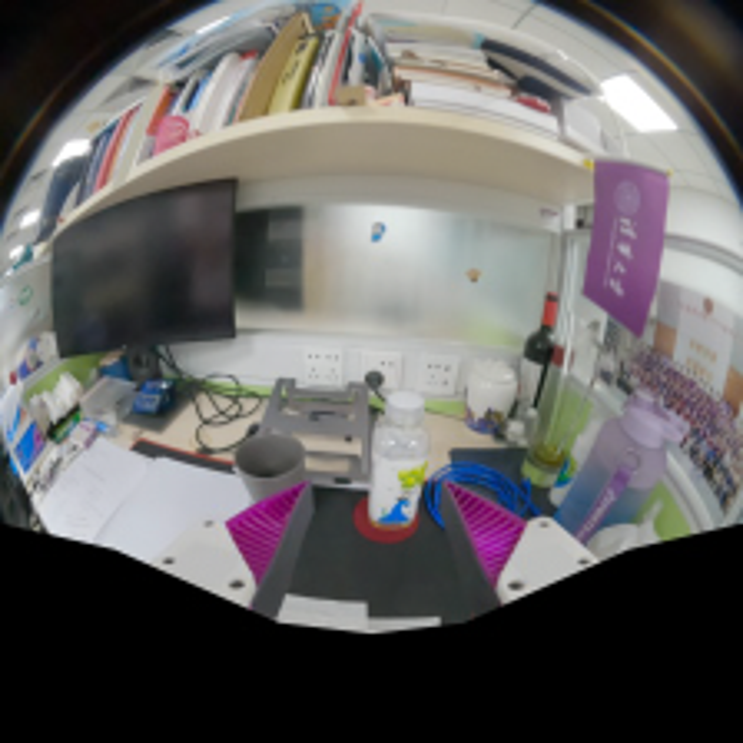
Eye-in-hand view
Query: Estimate the true distance between the bookshelf located at (x=316, y=140) and the small bottle located at (x=399, y=466).
A. 574 millimeters
B. 408 millimeters
C. 206 millimeters
D. 290 millimeters
Result: B.
Query: Would you mind estimating how wide the small bottle is?
A. 34 millimeters
B. 52 millimeters
Result: B.
Query: Which is nearest the camera out of the small bottle and the monitor?
A. the monitor
B. the small bottle
Result: B.
Query: what is distance between the cluttered desk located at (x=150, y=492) and the monitor located at (x=147, y=267)
A. 427 millimeters
B. 227 millimeters
C. 805 millimeters
D. 120 millimeters
Result: A.
